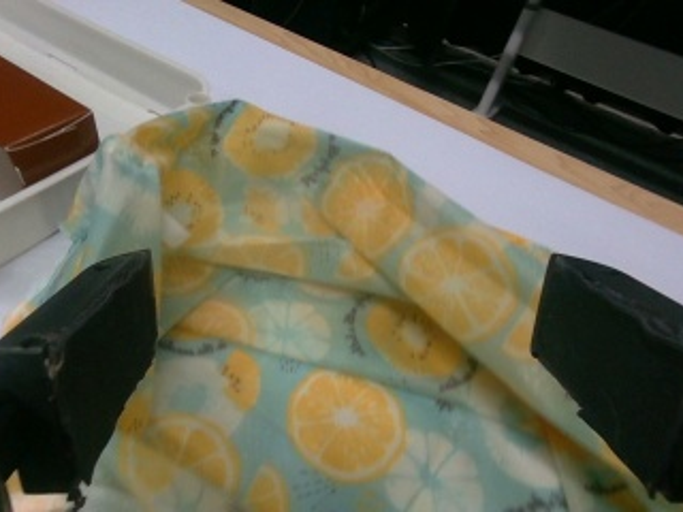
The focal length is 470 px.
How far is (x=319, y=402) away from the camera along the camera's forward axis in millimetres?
209

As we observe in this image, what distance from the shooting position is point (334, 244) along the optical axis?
9.03 inches

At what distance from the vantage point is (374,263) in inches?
8.69

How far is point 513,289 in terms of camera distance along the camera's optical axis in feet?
0.618

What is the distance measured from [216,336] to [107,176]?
0.306ft

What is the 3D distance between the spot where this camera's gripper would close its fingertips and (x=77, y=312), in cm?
6.0

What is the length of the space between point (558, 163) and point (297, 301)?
307mm

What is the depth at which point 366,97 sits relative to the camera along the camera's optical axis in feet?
1.338

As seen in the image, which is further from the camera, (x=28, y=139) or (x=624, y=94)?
(x=624, y=94)

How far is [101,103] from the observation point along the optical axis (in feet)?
1.062

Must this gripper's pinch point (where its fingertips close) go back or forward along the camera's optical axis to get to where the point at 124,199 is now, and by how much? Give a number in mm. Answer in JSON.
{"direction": "forward", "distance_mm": 42}

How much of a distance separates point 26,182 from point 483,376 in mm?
236

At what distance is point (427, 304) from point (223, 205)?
4.46 inches

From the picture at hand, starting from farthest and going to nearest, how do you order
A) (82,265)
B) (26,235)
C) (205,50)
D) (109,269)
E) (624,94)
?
(624,94), (205,50), (26,235), (82,265), (109,269)

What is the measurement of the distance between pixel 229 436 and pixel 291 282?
0.084m

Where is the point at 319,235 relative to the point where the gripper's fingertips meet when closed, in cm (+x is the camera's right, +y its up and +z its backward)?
(-1.0, 1.7, -11.9)

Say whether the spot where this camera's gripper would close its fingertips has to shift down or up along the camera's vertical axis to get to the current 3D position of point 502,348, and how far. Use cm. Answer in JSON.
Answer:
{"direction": "down", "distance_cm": 3.0}

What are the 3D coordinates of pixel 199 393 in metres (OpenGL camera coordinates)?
(-0.063, -0.060, -0.199)

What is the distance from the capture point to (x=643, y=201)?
0.410m

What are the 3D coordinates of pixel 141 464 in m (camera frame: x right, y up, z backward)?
(-0.077, -0.080, -0.172)

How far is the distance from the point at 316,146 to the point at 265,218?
4.5 centimetres

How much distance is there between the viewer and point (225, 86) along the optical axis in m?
0.377

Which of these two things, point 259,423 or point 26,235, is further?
point 26,235

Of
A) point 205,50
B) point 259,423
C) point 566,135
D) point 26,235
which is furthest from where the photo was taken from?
point 566,135

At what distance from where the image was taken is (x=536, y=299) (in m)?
0.183

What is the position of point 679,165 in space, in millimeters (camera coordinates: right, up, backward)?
(1185, 320, -1745)
